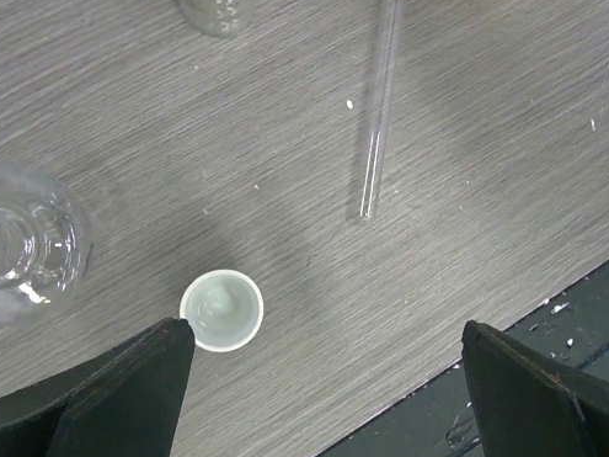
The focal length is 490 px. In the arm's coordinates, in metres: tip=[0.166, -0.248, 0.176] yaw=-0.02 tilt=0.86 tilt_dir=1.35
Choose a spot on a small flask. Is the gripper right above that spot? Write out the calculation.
Small flask: at (217, 1)
Going straight down, the gripper lands at: (268, 291)
Gap right in the image ≈ -0.031 m
Gap up in the image ≈ 0.170 m
Image right, in the arm's axes = (cos(yaw), sin(yaw)) = (cos(-0.02), sin(-0.02)) = (1.000, -0.020)
Image up, in the arm's axes = (-sin(yaw), cos(yaw)) = (0.020, 1.000)
Move = gap right × image right + gap up × image up = -0.031 × (1.000, -0.020) + 0.170 × (0.020, 1.000) = (-0.028, 0.171) m
Target = tip + move = (0.166, -0.248) + (-0.028, 0.171) = (0.138, -0.077) m
Distance to move = √((-0.028)² + 0.171²) = 0.173 m
Lined up (within 0.02 m)? 0.173 ≥ 0.02, so no
